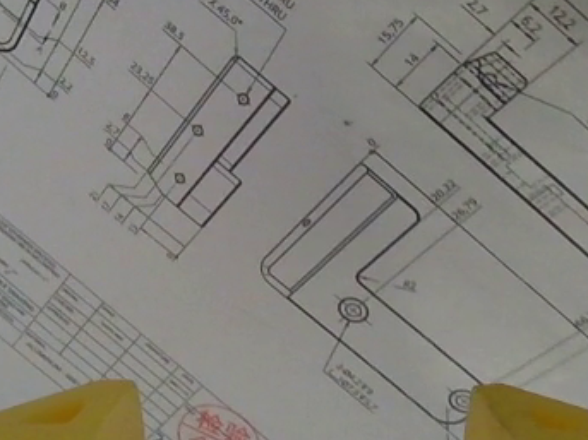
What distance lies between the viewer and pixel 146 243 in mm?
174

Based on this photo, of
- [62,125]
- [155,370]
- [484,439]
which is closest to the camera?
[484,439]

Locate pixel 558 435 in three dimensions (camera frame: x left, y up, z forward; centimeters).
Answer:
(-2.9, -2.4, 7.6)

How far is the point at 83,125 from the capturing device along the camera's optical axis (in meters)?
0.16

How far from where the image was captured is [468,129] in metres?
0.13

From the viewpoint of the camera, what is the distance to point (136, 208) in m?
0.17

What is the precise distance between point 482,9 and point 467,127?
2.3 cm

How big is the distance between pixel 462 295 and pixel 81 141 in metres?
0.10

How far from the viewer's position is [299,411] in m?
0.19

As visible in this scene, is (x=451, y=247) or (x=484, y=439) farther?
(x=451, y=247)

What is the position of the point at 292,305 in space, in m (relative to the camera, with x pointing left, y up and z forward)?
(0.000, -0.021, 0.169)

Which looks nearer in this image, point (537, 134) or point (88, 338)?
point (537, 134)

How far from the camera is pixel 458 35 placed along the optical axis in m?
0.12

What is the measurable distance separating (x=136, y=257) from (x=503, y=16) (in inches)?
4.31

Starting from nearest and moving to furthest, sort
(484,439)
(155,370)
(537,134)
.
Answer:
(484,439) < (537,134) < (155,370)

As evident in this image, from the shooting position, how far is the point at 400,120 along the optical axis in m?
0.13

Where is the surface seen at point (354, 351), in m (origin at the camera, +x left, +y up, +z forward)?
(-0.015, -0.033, 0.171)

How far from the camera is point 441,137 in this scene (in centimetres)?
13.2

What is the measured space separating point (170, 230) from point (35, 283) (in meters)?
0.06

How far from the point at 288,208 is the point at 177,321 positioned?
0.177ft

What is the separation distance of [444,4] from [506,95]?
0.02 metres

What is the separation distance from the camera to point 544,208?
133 millimetres

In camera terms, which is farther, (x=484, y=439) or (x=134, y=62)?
(x=134, y=62)
